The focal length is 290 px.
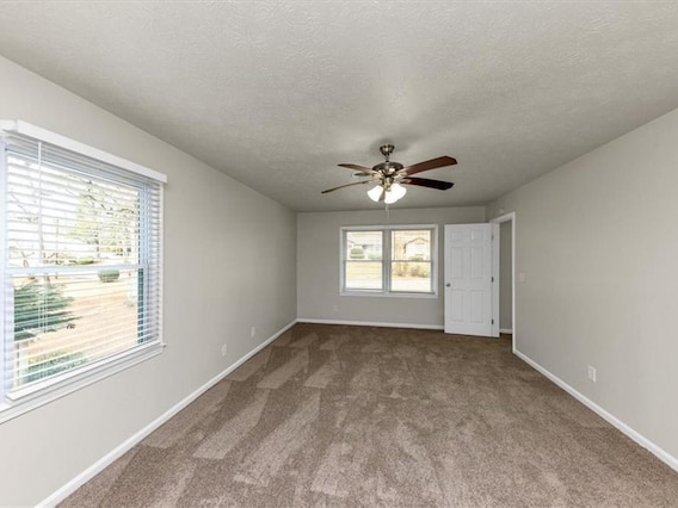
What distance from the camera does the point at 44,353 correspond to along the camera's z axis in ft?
5.29

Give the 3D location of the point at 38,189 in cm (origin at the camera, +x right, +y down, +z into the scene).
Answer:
(-165, -36, 157)

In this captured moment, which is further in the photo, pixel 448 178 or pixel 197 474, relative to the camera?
pixel 448 178

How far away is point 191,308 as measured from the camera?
2.85 meters

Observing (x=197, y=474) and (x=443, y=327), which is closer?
(x=197, y=474)

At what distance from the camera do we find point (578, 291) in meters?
3.01

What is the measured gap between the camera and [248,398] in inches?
113

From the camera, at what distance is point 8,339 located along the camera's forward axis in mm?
1440

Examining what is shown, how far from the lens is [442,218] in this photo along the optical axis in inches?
225

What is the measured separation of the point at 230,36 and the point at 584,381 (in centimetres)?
392

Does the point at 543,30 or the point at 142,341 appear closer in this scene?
the point at 543,30

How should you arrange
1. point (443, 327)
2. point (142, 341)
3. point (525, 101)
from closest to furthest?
point (525, 101), point (142, 341), point (443, 327)

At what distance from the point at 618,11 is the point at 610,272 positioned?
217 cm

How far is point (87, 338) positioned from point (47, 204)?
86cm

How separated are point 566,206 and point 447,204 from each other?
228 centimetres

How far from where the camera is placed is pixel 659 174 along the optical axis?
2171 mm

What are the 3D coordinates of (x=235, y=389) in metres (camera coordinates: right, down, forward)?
(-1.09, 1.43, 3.07)

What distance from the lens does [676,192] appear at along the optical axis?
205 cm

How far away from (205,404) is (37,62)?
274cm

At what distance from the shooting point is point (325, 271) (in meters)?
6.15

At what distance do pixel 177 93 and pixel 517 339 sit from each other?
486 centimetres

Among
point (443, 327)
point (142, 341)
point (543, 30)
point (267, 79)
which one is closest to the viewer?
point (543, 30)

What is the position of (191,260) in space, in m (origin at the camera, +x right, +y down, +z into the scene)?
(-1.45, 0.06, 2.84)
